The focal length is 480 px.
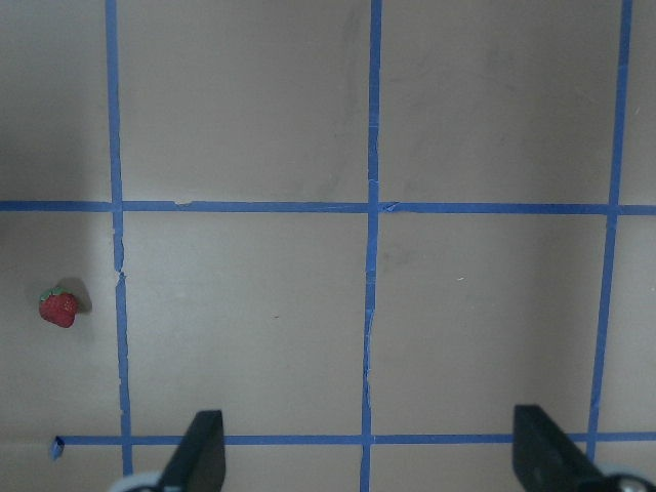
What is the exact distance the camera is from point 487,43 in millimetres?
439

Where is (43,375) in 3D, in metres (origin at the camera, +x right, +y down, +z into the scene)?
(-0.282, 0.126, 0.468)

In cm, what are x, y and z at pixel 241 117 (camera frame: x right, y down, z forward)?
(-8.2, -12.1, 44.2)

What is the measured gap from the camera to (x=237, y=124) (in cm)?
44.3

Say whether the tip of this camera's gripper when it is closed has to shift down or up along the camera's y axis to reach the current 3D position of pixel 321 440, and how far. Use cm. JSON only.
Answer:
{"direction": "down", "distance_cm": 13.9}

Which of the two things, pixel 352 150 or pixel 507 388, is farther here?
pixel 507 388

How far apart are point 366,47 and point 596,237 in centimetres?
28.8

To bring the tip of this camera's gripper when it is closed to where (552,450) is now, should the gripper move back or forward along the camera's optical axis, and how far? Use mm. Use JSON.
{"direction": "back", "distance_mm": 40}

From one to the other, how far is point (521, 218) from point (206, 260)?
1.007 feet

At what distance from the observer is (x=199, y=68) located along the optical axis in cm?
43.5

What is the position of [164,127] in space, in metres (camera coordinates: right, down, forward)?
(-0.153, -0.111, 0.441)

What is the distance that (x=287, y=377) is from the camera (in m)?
0.48

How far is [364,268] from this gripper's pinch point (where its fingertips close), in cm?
30.7

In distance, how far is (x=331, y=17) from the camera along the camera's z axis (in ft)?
1.42

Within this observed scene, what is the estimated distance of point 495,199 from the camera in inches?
18.06

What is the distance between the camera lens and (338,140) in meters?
0.45

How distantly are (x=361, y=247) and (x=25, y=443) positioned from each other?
0.39 meters

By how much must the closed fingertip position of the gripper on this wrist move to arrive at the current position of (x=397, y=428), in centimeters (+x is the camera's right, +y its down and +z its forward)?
(5.7, 12.8, 32.6)

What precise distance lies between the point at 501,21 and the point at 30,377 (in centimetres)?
56.6

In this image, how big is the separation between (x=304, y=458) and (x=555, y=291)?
304 mm

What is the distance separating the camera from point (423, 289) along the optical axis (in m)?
0.47

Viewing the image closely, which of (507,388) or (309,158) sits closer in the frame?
(309,158)

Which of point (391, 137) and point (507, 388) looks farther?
point (507, 388)

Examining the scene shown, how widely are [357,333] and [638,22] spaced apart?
39.5cm

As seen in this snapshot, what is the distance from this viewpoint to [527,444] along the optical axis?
13.5 cm
